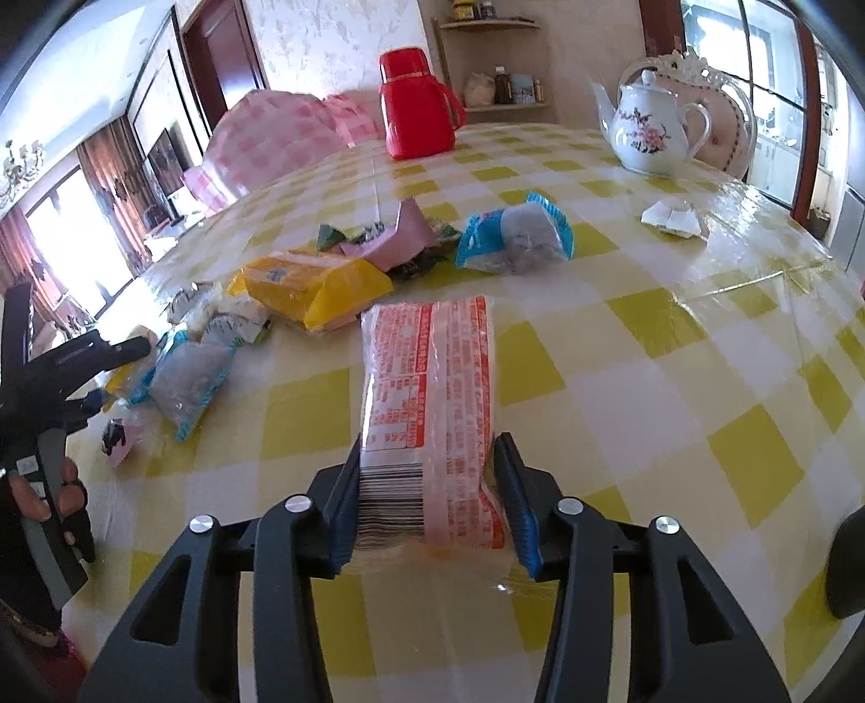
Vertical direction of the teapot from the long yellow pack in the frame: up
Horizontally in the image, the teapot is, relative to the red-printed packet, to the right.
For the teapot versus the red-printed packet in the camera frame, the vertical direction is up.
Measured against the long yellow pack, the teapot falls to the right in the image.
